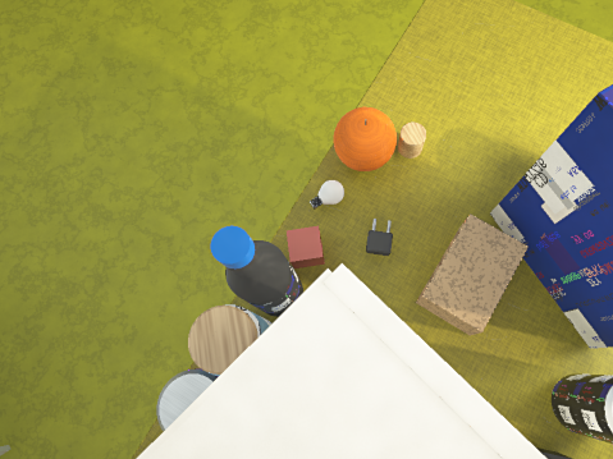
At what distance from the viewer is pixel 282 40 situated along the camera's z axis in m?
1.65

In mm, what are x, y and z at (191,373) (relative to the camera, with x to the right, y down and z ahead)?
(-108, 136, 421)

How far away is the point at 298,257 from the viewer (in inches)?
20.82

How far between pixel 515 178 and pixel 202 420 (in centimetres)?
50.7

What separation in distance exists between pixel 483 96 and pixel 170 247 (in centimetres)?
111.0

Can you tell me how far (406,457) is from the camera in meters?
0.21

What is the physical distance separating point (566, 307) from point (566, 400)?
11.1 centimetres

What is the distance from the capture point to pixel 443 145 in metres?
0.60

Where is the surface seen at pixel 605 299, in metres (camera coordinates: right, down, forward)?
(0.304, 0.072, 0.422)

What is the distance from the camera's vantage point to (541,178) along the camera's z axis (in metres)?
0.42

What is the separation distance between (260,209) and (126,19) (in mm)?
932

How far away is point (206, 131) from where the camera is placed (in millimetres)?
1566

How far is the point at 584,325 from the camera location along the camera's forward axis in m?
0.48

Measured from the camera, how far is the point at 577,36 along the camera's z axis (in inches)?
24.65

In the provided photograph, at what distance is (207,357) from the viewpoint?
15.78 inches

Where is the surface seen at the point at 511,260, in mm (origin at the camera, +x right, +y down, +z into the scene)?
(234, 35, 485)
